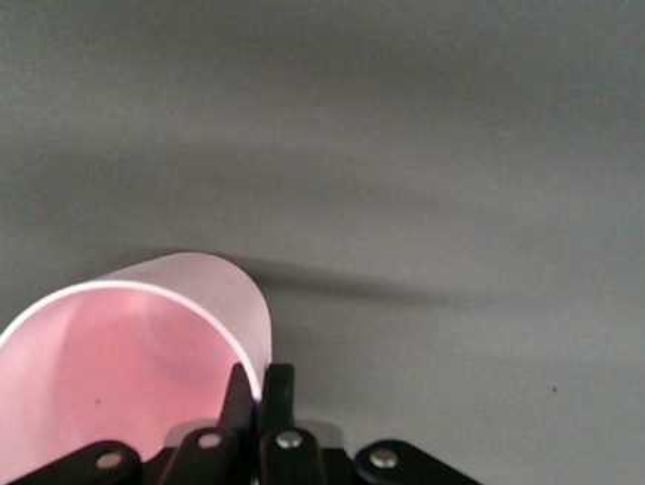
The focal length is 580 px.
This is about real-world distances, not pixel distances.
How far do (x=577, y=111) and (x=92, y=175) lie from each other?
18.3 cm

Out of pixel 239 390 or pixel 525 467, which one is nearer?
pixel 239 390

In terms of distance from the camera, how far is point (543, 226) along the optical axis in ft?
0.741

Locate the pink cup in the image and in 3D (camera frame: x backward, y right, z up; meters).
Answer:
(107, 358), at (-0.189, -0.071, -0.038)

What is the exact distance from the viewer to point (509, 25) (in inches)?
8.19

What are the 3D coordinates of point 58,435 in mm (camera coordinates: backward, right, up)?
(-160, -74, -54)

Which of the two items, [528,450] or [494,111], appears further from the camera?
[528,450]

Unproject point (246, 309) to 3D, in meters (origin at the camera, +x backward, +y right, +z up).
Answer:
(-0.175, -0.023, -0.020)

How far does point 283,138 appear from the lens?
210 millimetres

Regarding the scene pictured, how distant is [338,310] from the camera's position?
22.6 cm

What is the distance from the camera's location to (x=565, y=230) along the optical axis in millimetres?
227

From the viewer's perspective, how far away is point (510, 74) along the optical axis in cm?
21.2

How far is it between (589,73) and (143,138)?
0.167 meters

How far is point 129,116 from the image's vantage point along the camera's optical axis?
0.667ft

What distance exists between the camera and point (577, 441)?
247 millimetres

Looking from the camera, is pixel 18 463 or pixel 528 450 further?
pixel 528 450

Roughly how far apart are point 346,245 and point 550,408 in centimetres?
10.9
